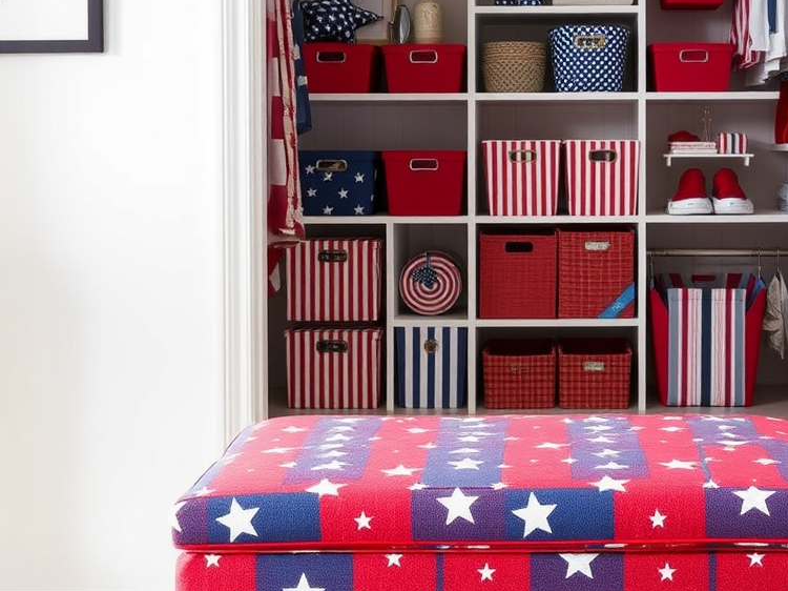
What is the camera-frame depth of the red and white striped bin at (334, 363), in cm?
415.6
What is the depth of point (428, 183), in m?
4.109
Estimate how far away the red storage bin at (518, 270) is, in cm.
407.8
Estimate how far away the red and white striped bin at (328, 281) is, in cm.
414.8
